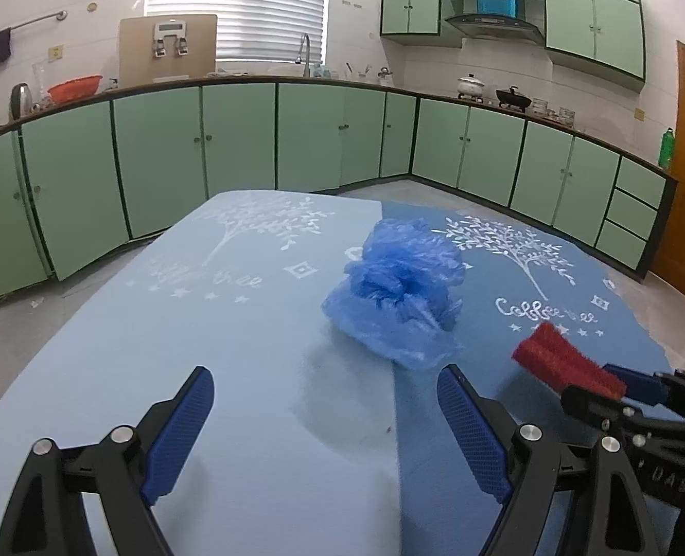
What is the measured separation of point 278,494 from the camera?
0.397 feet

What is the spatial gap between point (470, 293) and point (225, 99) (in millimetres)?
1495

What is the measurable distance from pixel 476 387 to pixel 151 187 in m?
1.504

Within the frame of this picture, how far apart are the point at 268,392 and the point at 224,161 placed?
1.530 metres

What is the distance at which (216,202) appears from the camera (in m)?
0.423

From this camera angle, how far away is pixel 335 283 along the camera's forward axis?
0.273m

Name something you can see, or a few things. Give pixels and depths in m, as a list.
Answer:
- crumpled blue plastic bag [402, 287]: 0.199 m
- table [200, 342]: 0.200 m

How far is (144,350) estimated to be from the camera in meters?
0.185

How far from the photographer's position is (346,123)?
185.8 centimetres

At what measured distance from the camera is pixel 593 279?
0.320 metres

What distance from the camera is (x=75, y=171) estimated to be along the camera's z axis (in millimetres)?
881

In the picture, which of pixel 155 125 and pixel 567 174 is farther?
pixel 567 174

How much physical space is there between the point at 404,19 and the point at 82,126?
2.594 m

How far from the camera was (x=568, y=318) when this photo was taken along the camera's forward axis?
0.826 feet

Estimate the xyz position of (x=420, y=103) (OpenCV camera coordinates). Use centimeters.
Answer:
(65.1, -142.7, 224.3)

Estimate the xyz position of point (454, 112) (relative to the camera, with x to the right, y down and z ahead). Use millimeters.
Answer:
(874, -1266, 2074)

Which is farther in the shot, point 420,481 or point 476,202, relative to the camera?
point 476,202

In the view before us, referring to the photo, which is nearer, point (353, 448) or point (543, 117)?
point (353, 448)
